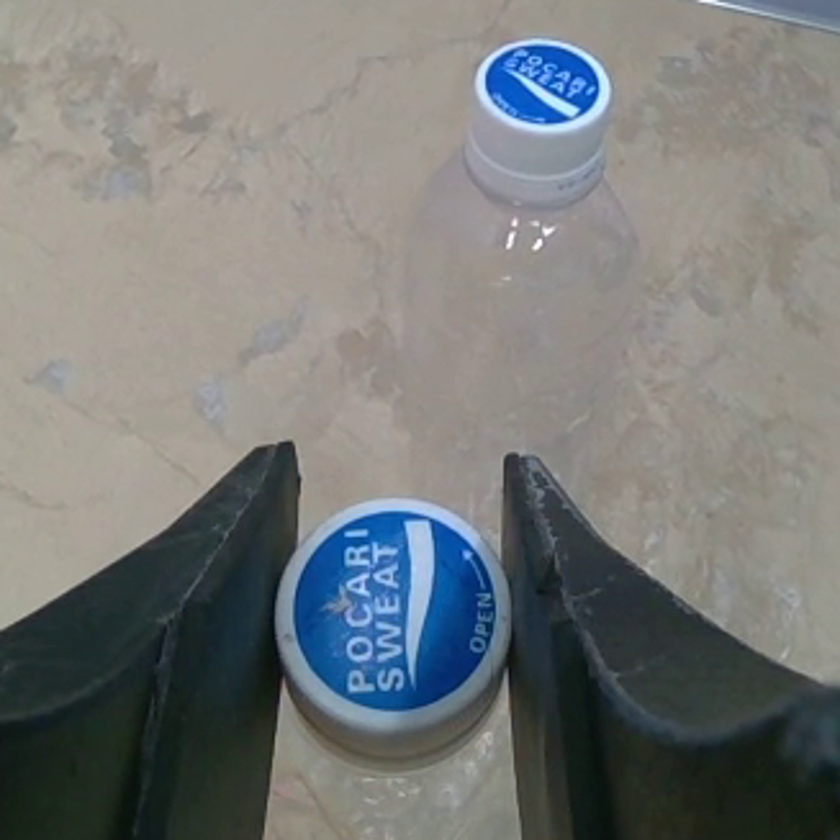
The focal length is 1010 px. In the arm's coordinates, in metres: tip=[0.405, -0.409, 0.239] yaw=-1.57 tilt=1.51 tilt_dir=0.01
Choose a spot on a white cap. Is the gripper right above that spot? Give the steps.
White cap: at (538, 124)
Going straight down, the gripper lands at: (454, 807)
Offset right in the image ≈ 0.025 m
Offset up in the image ≈ 0.086 m
Image right, in the arm's axes = (cos(yaw), sin(yaw)) = (cos(-1.57), sin(-1.57)) = (0.001, -1.000)
Image up, in the arm's axes = (-sin(yaw), cos(yaw)) = (1.000, 0.001)
Move = offset right × image right + offset up × image up = 0.025 × (0.001, -1.000) + 0.086 × (1.000, 0.001) = (0.086, -0.025) m
New position = tip + move = (0.405, -0.409) + (0.086, -0.025) = (0.491, -0.434) m
Length of the move = √(0.086² + (-0.025)²) = 0.090 m
Lined up (within 0.02 m)? 0.090 ≥ 0.02, so no
